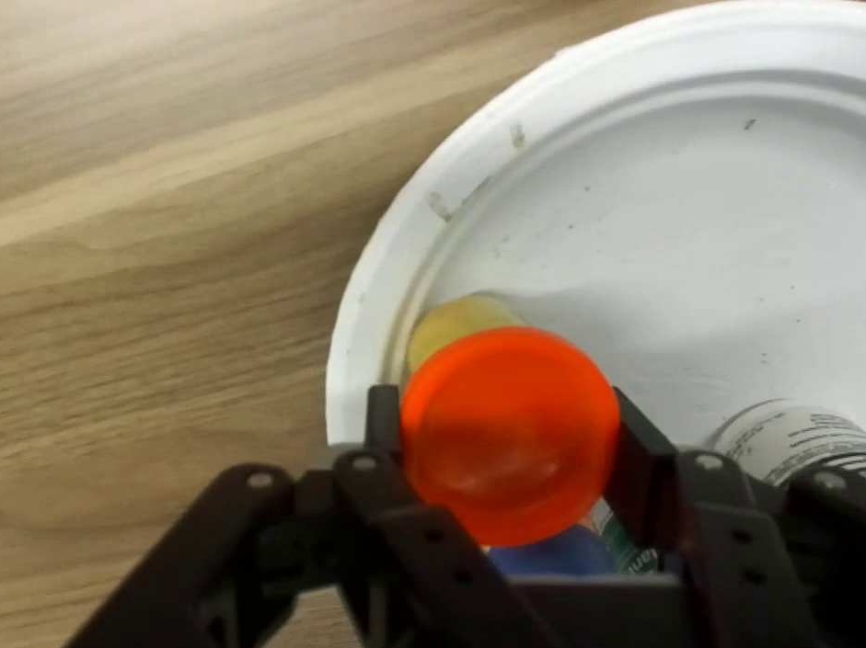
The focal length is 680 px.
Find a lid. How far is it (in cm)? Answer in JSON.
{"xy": [511, 407], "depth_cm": 15.2}
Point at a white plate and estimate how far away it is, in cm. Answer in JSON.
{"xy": [690, 194], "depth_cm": 19.1}
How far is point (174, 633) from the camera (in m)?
0.08
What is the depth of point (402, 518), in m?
0.10
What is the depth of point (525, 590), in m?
0.09
